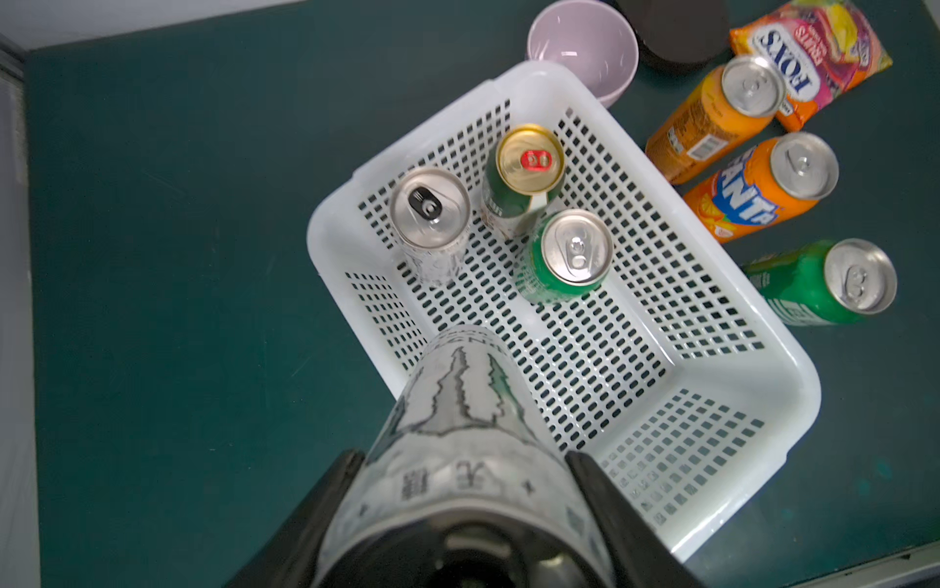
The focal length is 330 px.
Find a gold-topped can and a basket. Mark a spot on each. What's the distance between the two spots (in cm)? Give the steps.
Gold-topped can: pixel (524, 176), depth ≈ 25.1 cm
Basket: pixel (673, 380), depth ≈ 33.7 cm
Difference in the image plane ≈ 24.0 cm
Depth difference = 33.7 - 25.1 = 8.6 cm
Distance = √(difference in the image plane² + depth difference²) = √(24.0² + 8.6²) = 25.5 cm
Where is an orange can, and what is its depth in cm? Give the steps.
Location: (781, 176)
Edge pixels: (746, 151), (781, 221)
Size in the image = √((781 - 746)² + (221 - 151)²) = 78 px
True size ≈ 6.1 cm
Distance = focal length × true size / size in the image = 330 × 6.1 / 78 = 25.8 cm
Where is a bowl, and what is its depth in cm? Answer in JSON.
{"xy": [582, 35], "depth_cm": 35.2}
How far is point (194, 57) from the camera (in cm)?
39.7
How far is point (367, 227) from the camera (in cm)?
29.4
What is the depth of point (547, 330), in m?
0.345
